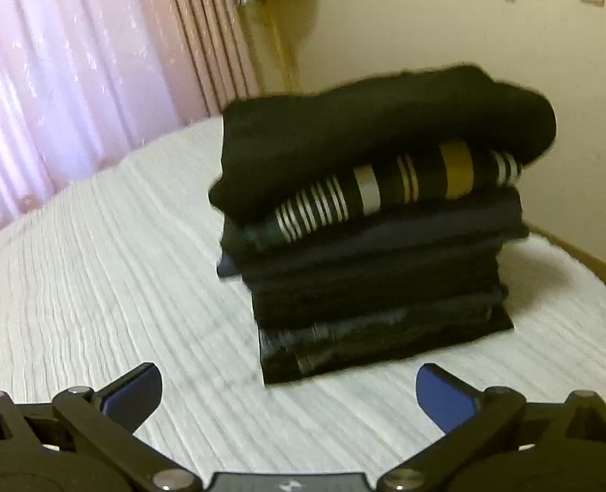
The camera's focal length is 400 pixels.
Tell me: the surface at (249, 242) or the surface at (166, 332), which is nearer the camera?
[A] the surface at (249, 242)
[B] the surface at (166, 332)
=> [A]
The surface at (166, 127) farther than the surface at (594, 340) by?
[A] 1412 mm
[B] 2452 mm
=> [A]
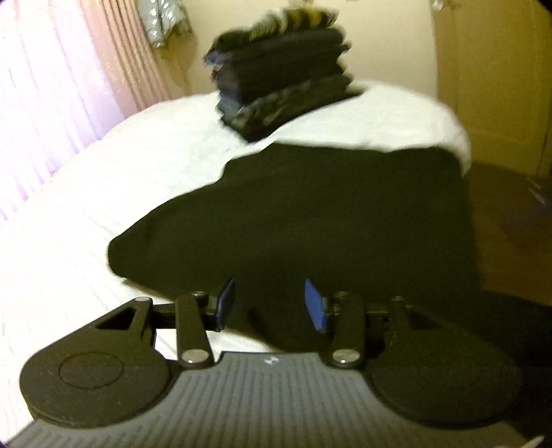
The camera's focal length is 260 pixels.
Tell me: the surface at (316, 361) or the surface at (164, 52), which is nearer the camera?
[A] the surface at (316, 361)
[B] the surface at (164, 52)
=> [A]
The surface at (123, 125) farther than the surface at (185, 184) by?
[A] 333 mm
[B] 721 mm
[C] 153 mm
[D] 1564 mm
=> [B]
